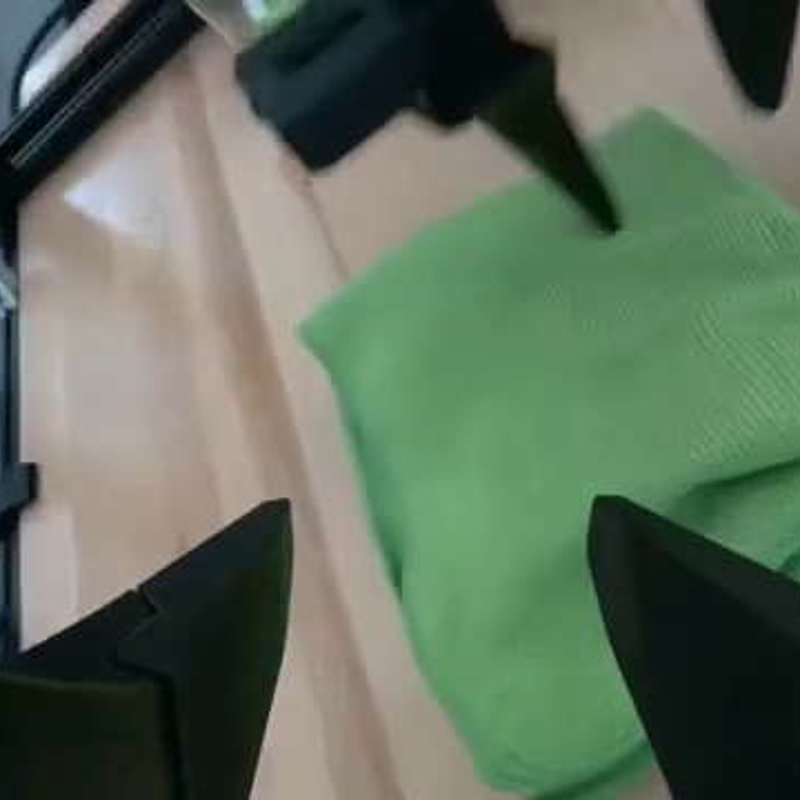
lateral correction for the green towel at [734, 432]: Right by 8.0cm
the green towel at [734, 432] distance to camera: 17.9cm
